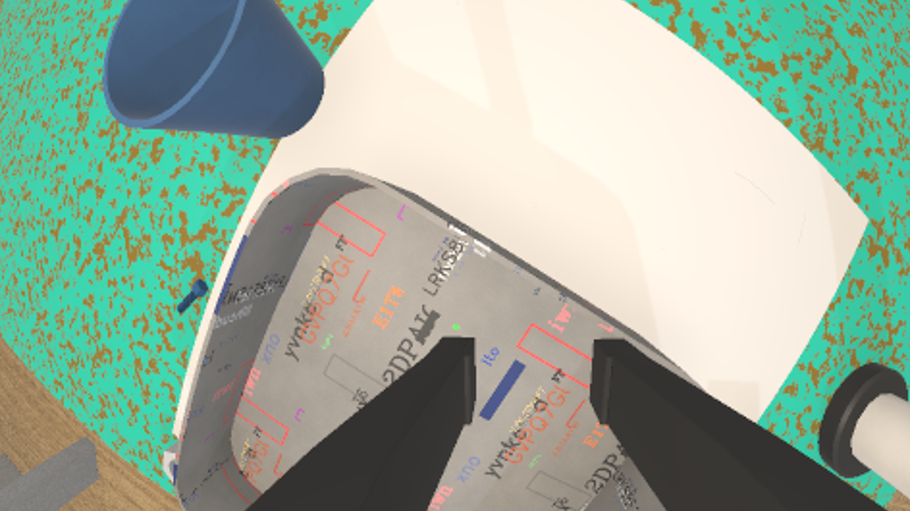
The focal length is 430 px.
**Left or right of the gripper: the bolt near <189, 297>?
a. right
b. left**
b.

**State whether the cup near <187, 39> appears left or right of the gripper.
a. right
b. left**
b.

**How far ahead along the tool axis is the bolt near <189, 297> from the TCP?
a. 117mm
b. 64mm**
b.

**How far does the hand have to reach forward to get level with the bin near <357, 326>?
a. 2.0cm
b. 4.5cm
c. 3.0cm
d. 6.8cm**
d.

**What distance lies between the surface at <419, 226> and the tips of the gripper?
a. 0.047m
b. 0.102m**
b.

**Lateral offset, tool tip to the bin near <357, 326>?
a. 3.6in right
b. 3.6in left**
b.

